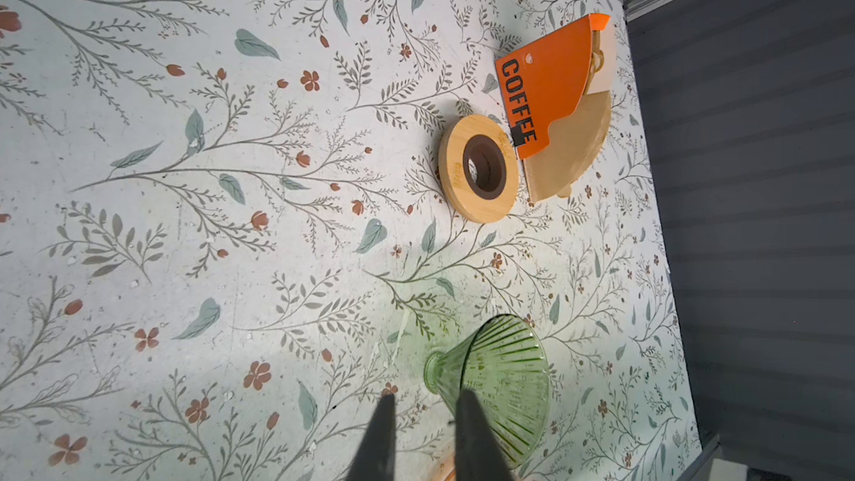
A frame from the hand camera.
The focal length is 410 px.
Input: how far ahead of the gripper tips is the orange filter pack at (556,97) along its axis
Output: 0.355 metres more.
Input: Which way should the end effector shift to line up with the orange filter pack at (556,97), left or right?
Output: That's right.
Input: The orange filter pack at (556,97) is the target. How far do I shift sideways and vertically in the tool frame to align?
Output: Move the gripper 0.141 metres right and 0.033 metres down.
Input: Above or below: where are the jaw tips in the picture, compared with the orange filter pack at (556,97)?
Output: The jaw tips appear below the orange filter pack at (556,97) in the picture.
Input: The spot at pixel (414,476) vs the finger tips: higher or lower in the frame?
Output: The spot at pixel (414,476) is lower in the frame.
